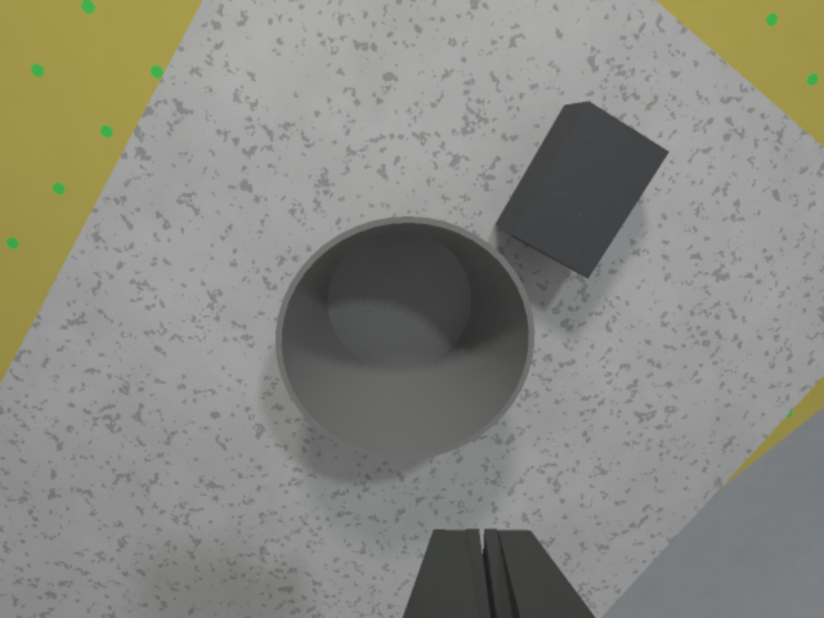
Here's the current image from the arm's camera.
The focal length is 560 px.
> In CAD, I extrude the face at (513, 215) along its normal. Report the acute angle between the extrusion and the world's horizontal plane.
0°
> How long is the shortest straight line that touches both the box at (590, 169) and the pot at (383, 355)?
16 millimeters
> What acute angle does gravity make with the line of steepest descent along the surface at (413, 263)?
90°
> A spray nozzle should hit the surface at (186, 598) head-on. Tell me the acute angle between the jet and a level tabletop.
90°
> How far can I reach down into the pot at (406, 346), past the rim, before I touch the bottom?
66 millimeters
